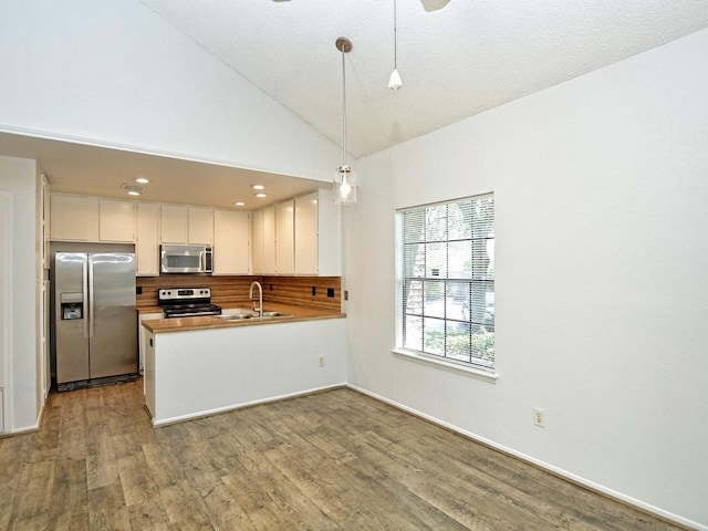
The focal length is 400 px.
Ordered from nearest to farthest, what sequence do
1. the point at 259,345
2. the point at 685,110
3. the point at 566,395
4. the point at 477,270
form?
the point at 685,110
the point at 566,395
the point at 477,270
the point at 259,345

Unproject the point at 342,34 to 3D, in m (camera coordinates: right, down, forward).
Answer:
(-0.09, -1.69, 2.95)

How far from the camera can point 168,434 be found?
3393mm

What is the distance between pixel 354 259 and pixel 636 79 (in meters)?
2.91

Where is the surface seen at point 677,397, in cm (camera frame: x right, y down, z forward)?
(173, 71, 215)

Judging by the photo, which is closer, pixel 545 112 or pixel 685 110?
pixel 685 110

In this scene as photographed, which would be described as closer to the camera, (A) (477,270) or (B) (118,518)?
(B) (118,518)

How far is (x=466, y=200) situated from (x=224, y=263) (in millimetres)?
3993

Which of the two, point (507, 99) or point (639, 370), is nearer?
point (639, 370)

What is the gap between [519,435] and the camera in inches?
113

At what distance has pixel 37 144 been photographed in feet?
9.88

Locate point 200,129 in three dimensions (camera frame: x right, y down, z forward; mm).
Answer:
(-1336, -1182, 3514)

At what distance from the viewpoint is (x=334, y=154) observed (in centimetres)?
436

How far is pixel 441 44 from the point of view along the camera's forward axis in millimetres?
2709

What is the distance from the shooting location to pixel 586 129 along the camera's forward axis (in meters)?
2.51

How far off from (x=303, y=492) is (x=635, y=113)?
2.98 meters

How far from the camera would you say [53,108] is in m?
2.90

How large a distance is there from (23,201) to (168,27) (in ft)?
6.21

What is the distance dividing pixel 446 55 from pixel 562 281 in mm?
1717

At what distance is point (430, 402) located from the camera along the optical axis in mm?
3578

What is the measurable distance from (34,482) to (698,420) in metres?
3.93

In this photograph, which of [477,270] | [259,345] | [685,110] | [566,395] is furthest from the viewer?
[259,345]

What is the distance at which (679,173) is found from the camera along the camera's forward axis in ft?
7.02
